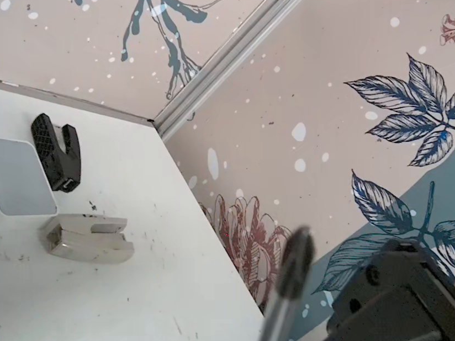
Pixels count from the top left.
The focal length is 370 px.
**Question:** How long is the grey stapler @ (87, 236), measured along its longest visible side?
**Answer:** 9.2 centimetres

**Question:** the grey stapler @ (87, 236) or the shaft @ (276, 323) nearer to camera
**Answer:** the shaft

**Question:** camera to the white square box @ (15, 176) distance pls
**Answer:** 40.5 centimetres

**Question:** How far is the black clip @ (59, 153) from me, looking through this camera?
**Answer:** 46.9 centimetres

